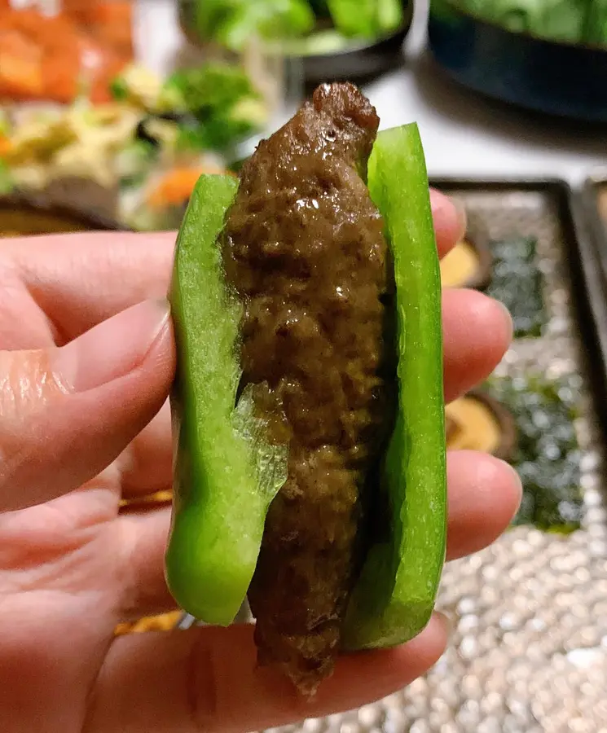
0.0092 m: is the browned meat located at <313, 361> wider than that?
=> Yes.
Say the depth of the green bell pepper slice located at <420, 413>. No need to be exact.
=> ~0.16 m.
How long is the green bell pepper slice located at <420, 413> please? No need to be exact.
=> ~0.07 m.
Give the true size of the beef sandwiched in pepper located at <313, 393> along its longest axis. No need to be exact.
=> ~0.08 m.
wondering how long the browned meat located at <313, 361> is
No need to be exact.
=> ~0.08 m.
